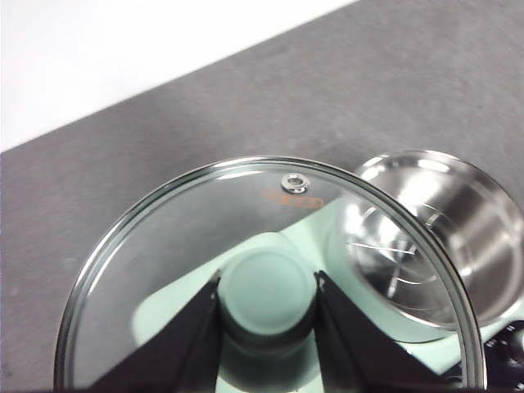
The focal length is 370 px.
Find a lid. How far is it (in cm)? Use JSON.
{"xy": [210, 228], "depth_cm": 17.5}
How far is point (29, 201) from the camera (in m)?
0.473
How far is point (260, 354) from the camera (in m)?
0.104
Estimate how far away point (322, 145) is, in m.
0.513
